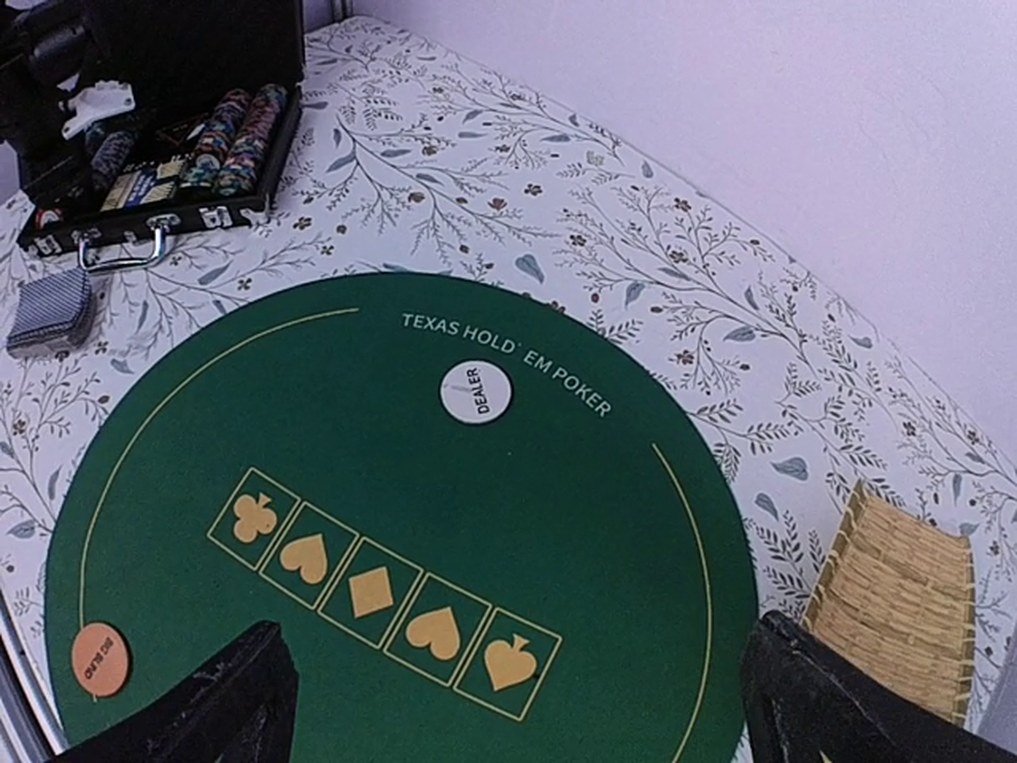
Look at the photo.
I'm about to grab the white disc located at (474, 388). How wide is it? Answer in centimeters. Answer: Just about 4.7 cm.
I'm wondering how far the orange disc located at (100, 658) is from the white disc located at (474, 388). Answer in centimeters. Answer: I get 31.7 cm.
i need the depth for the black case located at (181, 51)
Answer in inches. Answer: Its depth is about 18.4 in.
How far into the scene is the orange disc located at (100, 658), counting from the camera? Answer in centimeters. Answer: Roughly 24.3 cm from the viewpoint.
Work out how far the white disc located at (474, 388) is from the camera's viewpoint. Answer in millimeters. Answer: It's 367 mm away.
